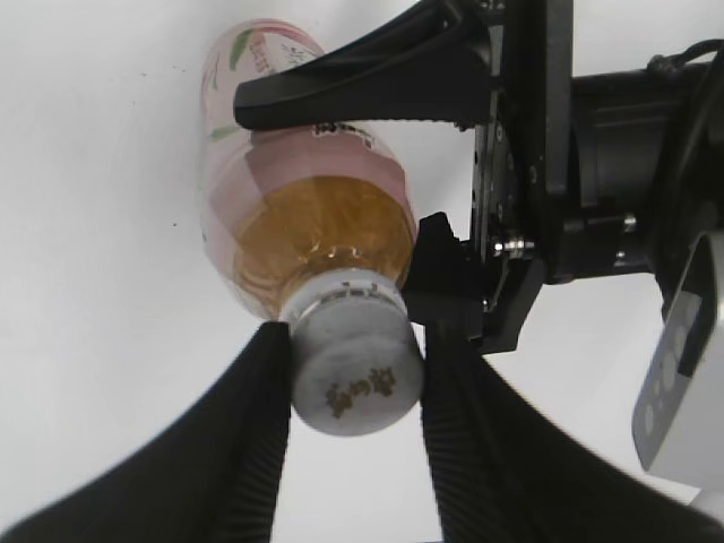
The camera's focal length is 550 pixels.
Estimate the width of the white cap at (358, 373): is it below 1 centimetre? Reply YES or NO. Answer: NO
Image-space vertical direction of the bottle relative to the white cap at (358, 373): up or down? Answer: up
